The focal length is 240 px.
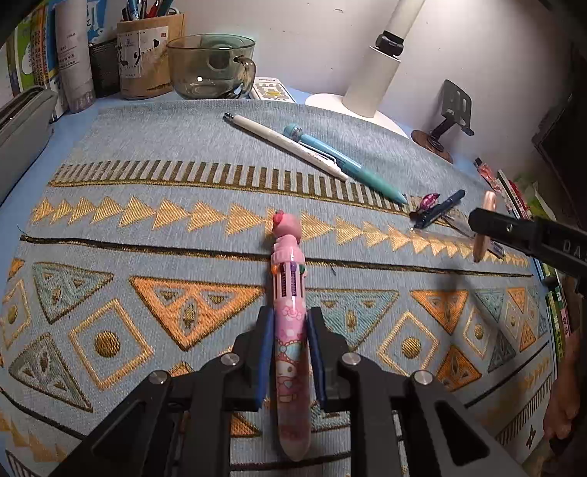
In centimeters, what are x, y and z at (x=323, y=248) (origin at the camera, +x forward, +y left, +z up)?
(16.7, -2.1, -0.7)

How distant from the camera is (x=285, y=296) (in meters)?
0.118

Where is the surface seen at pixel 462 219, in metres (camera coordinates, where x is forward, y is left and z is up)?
(0.245, -0.214, 0.027)

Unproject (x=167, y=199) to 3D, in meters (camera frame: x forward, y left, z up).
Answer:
(0.156, 0.093, 0.030)

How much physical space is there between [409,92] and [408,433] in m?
0.434

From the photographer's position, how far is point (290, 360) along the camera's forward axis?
0.102m

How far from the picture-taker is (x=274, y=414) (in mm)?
101

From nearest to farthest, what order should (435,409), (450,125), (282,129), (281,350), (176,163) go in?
(435,409)
(281,350)
(176,163)
(282,129)
(450,125)

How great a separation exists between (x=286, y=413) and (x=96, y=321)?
120 mm

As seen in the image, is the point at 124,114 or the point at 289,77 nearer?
the point at 124,114

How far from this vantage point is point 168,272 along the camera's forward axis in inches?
5.07

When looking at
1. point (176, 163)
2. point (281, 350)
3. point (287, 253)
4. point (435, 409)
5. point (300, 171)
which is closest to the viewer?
point (435, 409)

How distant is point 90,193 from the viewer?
13.9 cm

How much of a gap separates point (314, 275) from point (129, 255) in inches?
4.86

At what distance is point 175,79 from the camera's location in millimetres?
198

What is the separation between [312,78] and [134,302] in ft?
1.215

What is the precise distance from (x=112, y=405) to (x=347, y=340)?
0.148m

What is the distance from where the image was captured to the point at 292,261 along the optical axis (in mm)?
128

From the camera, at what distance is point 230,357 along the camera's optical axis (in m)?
0.075

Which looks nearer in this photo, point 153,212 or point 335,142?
point 153,212

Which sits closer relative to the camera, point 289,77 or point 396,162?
point 396,162

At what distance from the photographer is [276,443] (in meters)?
0.092

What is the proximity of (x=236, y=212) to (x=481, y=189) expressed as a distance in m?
0.422
